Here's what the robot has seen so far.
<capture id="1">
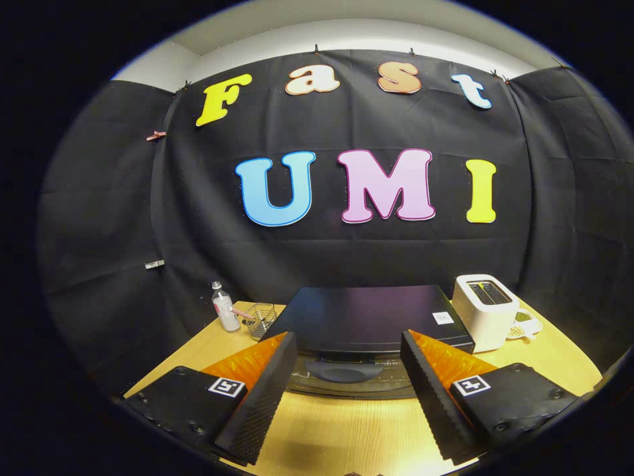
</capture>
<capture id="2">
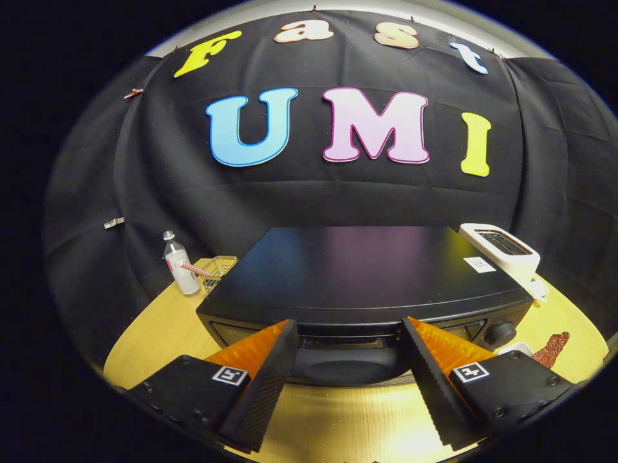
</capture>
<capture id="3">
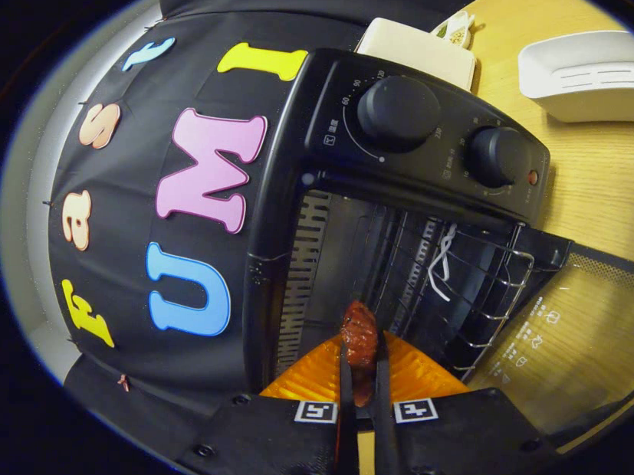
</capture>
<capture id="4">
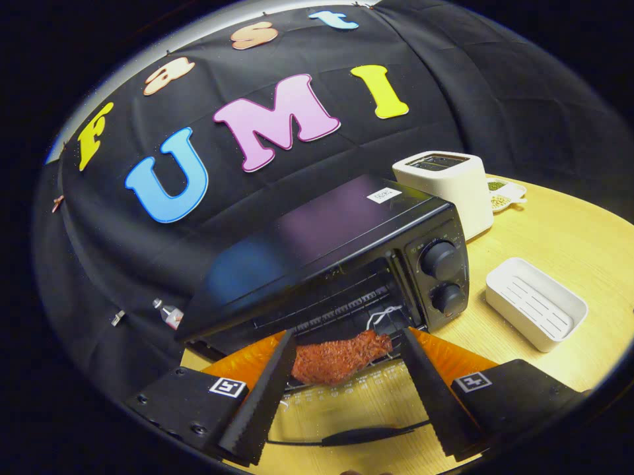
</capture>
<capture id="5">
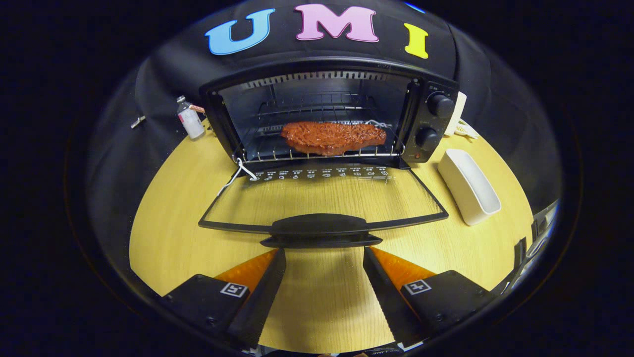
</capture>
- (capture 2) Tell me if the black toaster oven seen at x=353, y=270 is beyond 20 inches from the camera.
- nope
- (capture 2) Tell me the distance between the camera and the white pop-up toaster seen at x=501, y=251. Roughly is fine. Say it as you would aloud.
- eleven inches
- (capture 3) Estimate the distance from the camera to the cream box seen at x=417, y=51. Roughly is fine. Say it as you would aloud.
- seven inches
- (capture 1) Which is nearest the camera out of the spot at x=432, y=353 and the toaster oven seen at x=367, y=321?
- the spot at x=432, y=353
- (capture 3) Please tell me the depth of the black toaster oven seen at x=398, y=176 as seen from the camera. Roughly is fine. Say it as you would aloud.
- four inches
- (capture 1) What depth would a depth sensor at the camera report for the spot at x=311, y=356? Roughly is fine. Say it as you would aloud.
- ten inches
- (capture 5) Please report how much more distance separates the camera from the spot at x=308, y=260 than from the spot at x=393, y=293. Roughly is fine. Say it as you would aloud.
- four inches
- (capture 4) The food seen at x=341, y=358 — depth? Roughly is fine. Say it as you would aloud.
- seven inches
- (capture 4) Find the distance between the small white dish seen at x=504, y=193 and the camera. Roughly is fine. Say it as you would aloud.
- fifteen inches
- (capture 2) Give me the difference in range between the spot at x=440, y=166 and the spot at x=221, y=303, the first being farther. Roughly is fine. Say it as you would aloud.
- eighteen inches
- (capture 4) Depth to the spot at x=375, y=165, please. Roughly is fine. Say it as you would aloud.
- twenty-eight inches
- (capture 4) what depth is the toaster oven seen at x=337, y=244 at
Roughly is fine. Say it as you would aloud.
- seven inches
